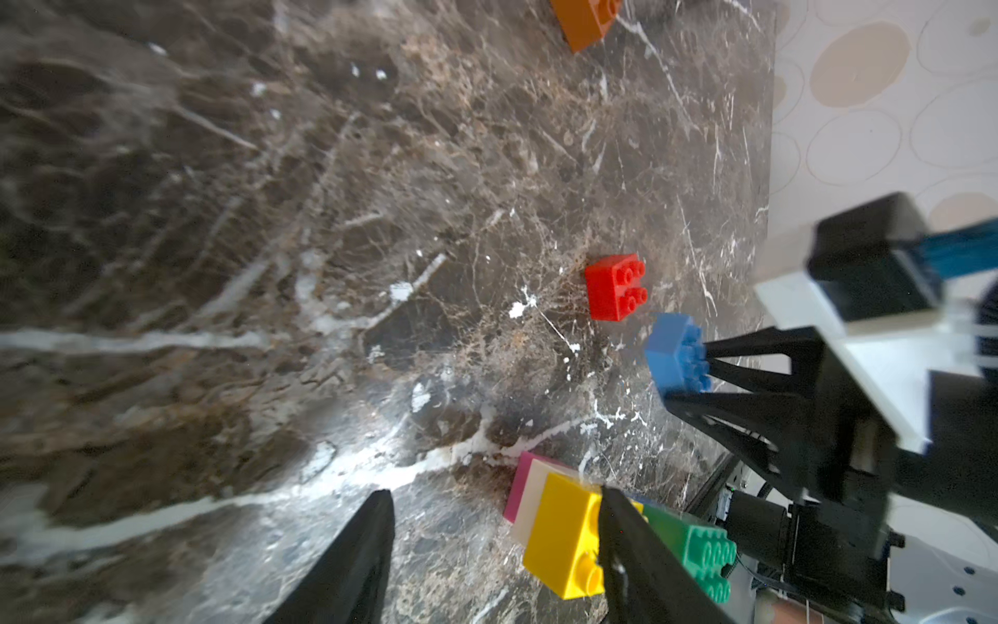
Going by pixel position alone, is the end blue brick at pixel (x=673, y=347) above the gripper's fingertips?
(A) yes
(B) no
A
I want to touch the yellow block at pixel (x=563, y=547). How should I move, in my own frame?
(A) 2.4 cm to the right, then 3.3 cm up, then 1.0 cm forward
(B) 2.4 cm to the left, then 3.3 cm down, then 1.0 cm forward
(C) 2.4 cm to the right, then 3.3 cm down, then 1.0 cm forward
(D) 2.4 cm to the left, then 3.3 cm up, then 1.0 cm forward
C
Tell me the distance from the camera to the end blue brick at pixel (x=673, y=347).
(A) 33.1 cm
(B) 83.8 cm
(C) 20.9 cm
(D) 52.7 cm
C
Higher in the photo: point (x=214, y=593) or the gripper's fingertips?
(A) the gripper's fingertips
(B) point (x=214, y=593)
A
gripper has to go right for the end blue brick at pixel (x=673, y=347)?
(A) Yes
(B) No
A
